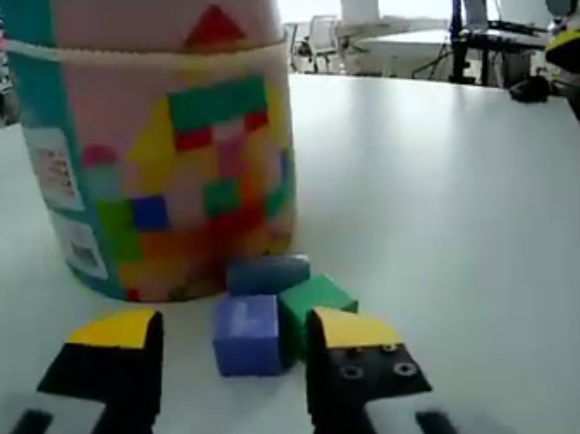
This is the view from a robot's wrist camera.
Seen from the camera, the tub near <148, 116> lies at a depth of 156 mm.
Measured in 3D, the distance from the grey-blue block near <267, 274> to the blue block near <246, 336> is 47 mm.
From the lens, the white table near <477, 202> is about 292 mm away.
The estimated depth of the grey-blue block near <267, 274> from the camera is 194 mm.
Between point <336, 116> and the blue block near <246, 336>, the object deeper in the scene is point <336, 116>.
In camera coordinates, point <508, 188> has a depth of 307 mm.
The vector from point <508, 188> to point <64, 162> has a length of 363 mm.
